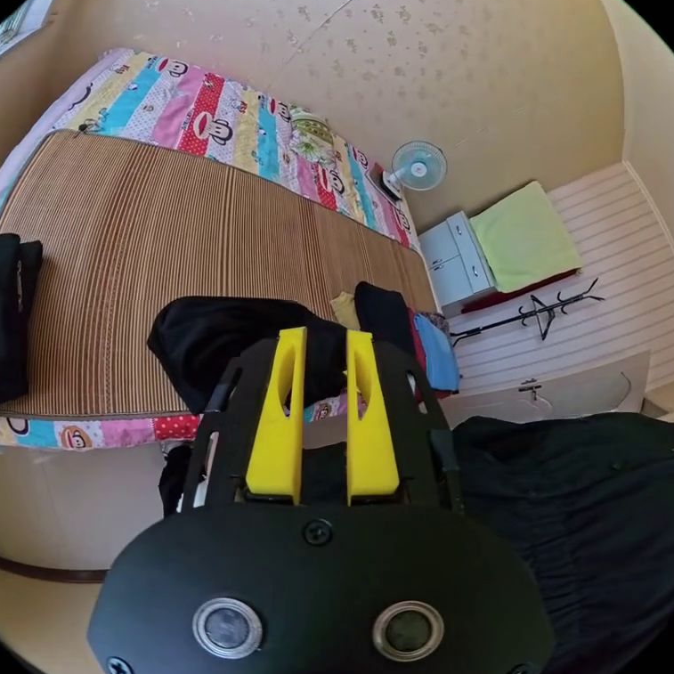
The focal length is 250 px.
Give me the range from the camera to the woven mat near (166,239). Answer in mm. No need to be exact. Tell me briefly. I'd estimate 538 millimetres.
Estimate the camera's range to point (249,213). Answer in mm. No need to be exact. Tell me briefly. Close to 756 millimetres.
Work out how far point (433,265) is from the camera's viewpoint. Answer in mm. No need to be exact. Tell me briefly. Around 2542 millimetres.
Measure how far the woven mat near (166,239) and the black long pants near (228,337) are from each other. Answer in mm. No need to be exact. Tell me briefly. My estimate is 344 millimetres.
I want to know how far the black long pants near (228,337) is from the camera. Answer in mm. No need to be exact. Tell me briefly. Roughly 492 millimetres from the viewpoint.
